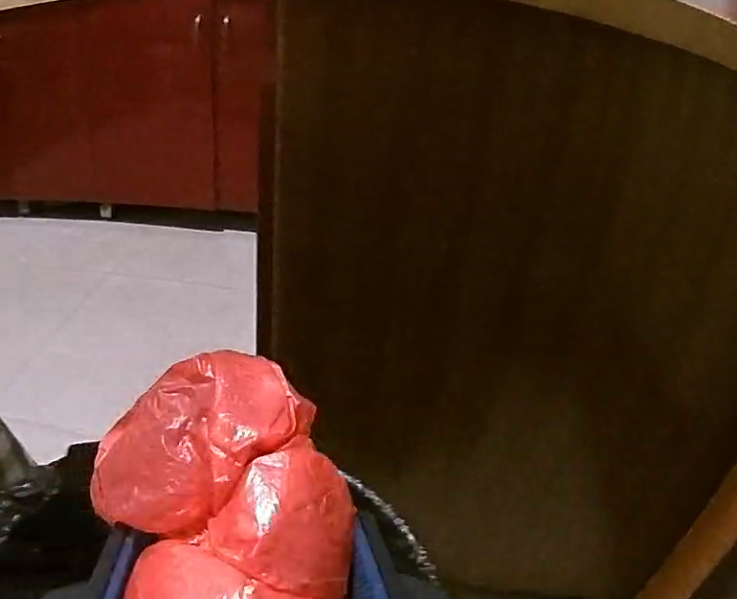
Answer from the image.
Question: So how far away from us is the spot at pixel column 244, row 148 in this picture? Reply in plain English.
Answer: From where the picture was taken, the spot at pixel column 244, row 148 is about 1579 millimetres away.

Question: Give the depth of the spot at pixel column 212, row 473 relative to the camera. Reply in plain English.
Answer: From where the picture was taken, the spot at pixel column 212, row 473 is about 99 millimetres away.

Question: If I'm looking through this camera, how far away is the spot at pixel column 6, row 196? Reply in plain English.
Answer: The scene depth at the spot at pixel column 6, row 196 is 1676 millimetres.

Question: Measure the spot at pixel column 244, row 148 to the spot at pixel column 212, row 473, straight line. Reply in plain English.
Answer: The vector from the spot at pixel column 244, row 148 to the spot at pixel column 212, row 473 has a length of 1579 millimetres.

